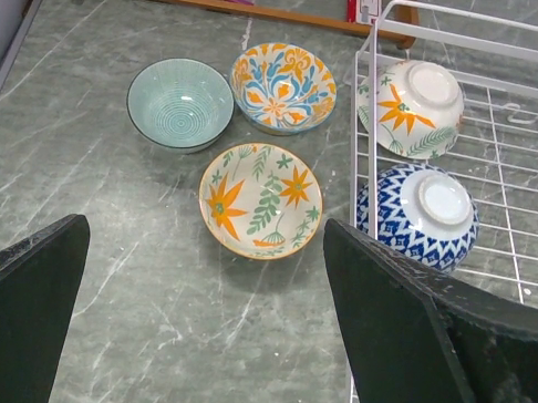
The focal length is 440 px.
- Where, right or left, would the blue-and-white bowl at pixel (x=428, y=223) be in a left-right mirrored copy of the picture?
- left
- To drag the blue-and-white bowl at pixel (x=428, y=223) away from the centre of the photo, which way should it be pulled, right or left?
- right
- Compared with the right side of the image, does the left side show more or less of the floral bowl at pixel (x=420, y=95)?
- less
